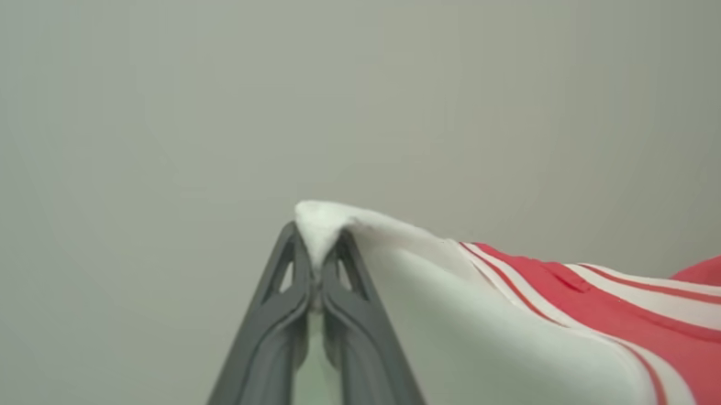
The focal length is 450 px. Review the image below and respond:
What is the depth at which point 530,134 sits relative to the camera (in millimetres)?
405

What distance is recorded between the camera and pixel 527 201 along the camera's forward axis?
41.0 centimetres

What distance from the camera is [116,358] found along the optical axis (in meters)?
0.328

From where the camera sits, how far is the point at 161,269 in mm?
332

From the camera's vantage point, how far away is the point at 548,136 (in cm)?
40.9

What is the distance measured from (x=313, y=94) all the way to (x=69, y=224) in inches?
8.40

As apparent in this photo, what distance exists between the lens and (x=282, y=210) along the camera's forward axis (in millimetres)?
354

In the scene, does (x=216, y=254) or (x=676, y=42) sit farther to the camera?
(x=676, y=42)

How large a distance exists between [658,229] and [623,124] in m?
0.106

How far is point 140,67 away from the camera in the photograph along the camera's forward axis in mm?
317

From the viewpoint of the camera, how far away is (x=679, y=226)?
455 mm

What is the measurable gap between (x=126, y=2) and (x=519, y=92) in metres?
0.323

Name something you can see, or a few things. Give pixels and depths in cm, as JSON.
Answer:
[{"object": "plain pale wall", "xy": [77, 73], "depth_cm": 30.5}]

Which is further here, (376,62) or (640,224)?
(640,224)

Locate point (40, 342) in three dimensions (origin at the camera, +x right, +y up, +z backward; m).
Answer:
(-0.248, -0.109, -0.312)

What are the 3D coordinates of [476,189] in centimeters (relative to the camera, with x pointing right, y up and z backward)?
(9.6, 1.1, -39.6)

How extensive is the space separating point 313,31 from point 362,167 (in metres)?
0.114

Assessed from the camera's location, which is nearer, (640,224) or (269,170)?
(269,170)
